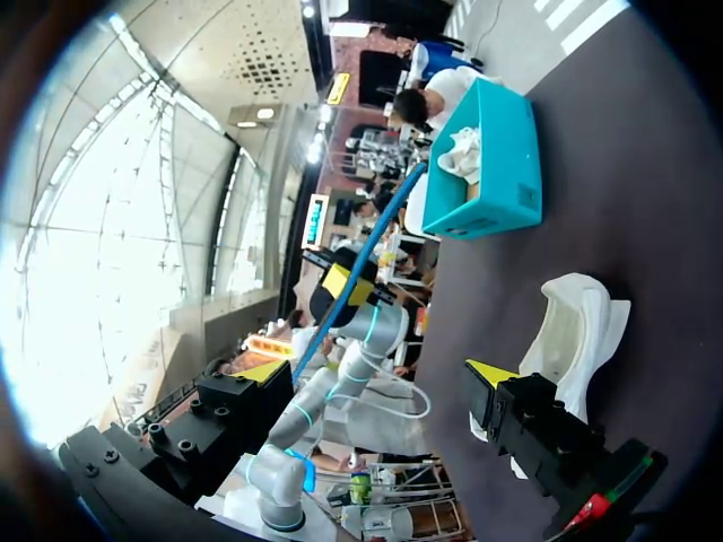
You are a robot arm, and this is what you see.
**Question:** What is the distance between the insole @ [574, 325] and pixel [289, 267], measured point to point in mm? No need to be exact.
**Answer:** Around 7491 millimetres

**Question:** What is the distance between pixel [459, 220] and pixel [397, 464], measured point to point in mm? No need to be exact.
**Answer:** Around 2322 millimetres

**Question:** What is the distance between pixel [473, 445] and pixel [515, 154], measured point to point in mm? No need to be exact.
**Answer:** Around 607 millimetres

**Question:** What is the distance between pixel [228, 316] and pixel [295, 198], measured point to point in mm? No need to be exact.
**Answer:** Around 3941 millimetres

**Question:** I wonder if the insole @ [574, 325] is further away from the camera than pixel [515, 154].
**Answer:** No

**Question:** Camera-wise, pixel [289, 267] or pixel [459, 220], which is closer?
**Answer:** Pixel [459, 220]

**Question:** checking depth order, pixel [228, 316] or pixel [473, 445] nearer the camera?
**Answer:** Pixel [473, 445]

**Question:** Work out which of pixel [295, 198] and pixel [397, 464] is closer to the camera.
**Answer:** Pixel [397, 464]

